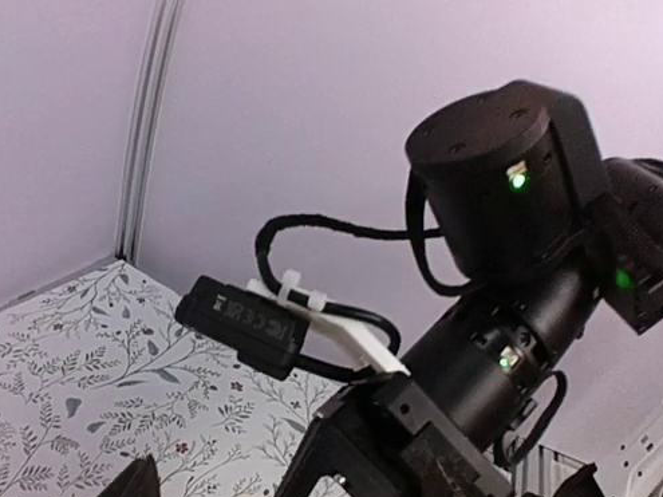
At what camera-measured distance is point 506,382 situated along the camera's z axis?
168 mm

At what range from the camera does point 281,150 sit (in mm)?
624

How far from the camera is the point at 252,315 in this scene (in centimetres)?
17.6

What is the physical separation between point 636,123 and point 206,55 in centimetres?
59.5

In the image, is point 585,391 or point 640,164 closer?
point 640,164

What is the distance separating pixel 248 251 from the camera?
687 mm

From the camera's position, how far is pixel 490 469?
13.6cm

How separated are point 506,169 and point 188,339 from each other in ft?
1.801

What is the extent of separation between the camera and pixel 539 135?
0.464ft

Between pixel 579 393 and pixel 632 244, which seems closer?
pixel 632 244

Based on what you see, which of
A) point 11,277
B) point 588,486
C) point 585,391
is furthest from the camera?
point 585,391

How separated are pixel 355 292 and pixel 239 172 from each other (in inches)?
9.60

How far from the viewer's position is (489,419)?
16.4 cm

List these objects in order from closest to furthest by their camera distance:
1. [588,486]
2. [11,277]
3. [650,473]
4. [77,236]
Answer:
[650,473] < [588,486] < [11,277] < [77,236]

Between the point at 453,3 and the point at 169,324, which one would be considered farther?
the point at 169,324

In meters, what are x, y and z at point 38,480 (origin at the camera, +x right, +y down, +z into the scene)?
(-0.276, 0.224, 0.334)

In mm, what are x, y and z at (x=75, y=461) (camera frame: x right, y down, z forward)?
(-252, 215, 373)

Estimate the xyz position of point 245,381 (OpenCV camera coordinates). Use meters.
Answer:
(-0.110, 0.173, 0.572)

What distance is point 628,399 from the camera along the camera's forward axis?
1.831 feet

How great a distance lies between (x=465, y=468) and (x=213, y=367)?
0.489 metres

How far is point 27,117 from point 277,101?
0.338 m

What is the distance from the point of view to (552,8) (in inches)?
17.89

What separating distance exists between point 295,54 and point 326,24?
0.193 ft
